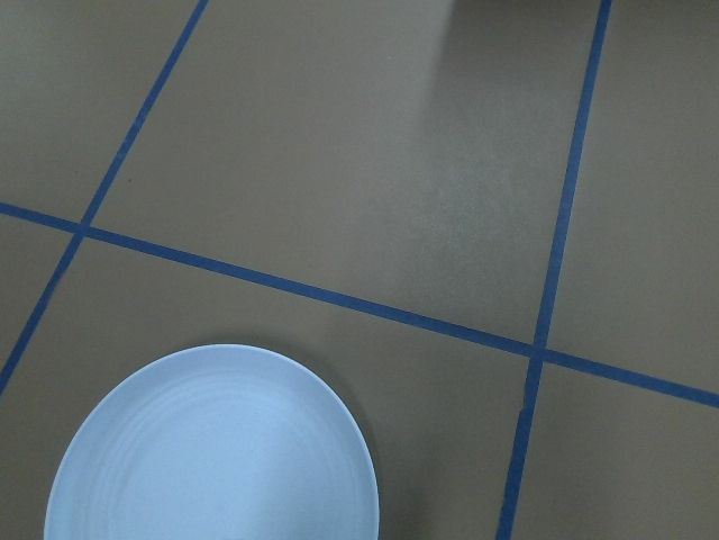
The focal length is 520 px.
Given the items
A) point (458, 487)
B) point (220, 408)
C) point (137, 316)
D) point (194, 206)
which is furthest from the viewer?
point (194, 206)

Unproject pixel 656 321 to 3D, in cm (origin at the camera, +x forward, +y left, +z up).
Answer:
(40.4, -23.1, -4.1)

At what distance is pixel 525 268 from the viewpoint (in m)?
0.425

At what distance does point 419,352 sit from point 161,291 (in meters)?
0.222

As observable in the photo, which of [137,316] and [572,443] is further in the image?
[137,316]

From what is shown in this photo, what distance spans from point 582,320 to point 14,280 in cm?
47.9

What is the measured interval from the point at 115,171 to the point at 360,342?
0.922 ft

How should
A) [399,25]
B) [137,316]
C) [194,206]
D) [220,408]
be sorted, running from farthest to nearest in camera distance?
[399,25], [194,206], [137,316], [220,408]

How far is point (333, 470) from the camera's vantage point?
37.6cm

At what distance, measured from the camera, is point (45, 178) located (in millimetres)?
486

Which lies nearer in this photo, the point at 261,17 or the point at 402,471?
the point at 402,471

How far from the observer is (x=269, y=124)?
0.490 m

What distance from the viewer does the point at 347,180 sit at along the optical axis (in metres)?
0.464

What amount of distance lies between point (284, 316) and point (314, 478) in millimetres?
126

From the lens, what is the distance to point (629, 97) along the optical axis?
47.5cm

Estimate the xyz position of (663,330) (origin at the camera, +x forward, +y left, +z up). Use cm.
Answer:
(40.2, -23.4, -4.8)

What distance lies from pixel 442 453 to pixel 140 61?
470 mm

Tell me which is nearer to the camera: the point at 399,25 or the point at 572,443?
the point at 572,443

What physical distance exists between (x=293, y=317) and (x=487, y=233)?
0.577 ft

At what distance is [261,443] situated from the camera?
38.8 cm

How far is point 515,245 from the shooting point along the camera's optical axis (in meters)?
0.432

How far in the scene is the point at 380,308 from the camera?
1.384ft

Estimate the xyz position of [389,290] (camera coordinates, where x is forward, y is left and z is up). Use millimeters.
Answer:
(426, -23, -18)
